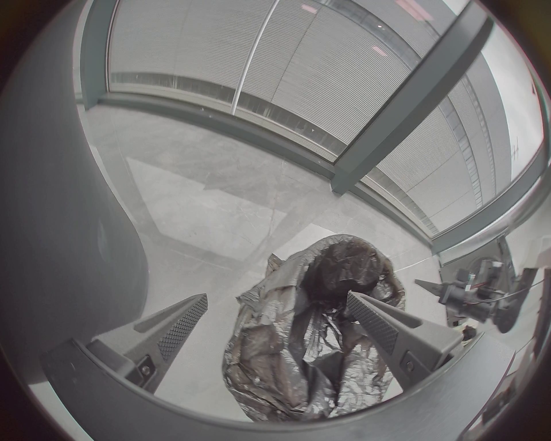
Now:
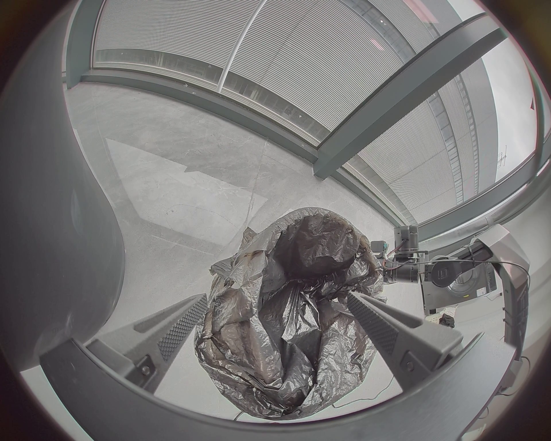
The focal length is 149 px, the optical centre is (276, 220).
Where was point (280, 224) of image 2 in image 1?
[307, 256]
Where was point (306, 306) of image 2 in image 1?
[329, 328]
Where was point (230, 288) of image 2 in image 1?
[262, 323]
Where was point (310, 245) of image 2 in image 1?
[333, 270]
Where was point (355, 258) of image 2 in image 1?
[379, 281]
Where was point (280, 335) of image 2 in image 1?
[301, 357]
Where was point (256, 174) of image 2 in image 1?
[275, 194]
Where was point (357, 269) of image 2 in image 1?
[380, 291]
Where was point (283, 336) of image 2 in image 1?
[305, 358]
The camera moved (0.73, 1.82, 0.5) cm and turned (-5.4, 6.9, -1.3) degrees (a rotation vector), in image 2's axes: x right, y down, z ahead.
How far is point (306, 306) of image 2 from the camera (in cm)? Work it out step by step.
Same point in image 1: (329, 328)
Lens distortion: too large to triangulate
Depth by eye ~ 24.7 cm
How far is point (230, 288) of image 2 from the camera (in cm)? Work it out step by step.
Same point in image 1: (262, 323)
Lens distortion: too large to triangulate
Depth by eye ~ 9.6 cm
